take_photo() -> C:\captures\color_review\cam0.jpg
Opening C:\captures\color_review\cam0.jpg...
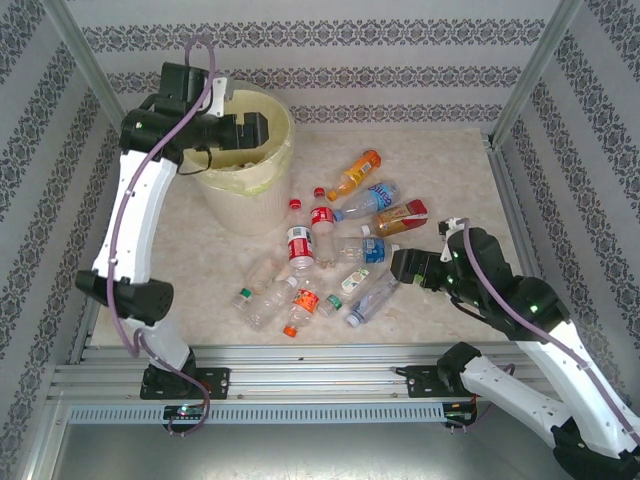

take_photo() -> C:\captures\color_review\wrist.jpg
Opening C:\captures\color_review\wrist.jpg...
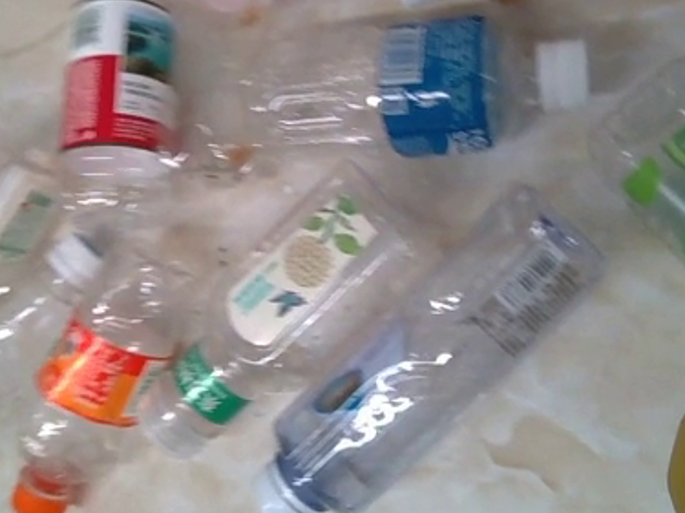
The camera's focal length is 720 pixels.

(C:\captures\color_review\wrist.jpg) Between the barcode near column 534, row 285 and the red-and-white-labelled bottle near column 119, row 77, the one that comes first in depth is the barcode.
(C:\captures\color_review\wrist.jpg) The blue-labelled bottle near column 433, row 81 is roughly 6 centimeters across.
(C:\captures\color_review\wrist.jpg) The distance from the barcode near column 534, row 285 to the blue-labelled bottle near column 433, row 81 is 10 centimeters.
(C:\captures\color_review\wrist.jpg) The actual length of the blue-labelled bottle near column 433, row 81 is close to 17 centimeters.
